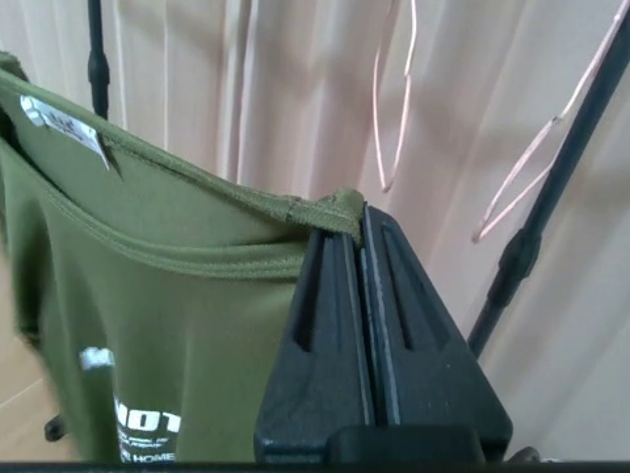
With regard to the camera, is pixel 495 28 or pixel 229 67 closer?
pixel 495 28

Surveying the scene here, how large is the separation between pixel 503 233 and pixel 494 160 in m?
0.140

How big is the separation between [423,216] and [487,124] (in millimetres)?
209

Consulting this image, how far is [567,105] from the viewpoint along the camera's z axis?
0.627 metres

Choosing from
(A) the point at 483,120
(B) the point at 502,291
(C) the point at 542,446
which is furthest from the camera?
(C) the point at 542,446

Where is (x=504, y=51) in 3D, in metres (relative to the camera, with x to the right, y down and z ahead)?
(0.284, -0.276, 0.629)

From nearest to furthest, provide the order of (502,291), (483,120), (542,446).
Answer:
(502,291) → (483,120) → (542,446)

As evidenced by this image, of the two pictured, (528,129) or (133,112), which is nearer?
(528,129)

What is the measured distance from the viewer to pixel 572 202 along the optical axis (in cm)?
69.3

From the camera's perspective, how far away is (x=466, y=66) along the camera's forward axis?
661 mm

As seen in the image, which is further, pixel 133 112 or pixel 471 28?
pixel 133 112

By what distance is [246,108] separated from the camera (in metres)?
0.864

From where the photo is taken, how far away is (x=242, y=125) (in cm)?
89.2

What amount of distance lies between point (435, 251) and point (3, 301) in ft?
4.308

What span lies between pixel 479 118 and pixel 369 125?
191 mm

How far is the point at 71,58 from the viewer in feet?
3.266

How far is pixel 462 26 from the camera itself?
636 millimetres

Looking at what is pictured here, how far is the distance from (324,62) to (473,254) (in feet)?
1.482

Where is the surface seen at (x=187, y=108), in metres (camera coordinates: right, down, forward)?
(-0.273, -0.274, 0.922)

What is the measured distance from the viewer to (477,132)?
70.6cm

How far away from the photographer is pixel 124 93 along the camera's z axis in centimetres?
96.5

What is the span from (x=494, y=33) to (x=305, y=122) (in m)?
0.361

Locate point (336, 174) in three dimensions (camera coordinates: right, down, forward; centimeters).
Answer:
(4.5, -12.4, 85.8)
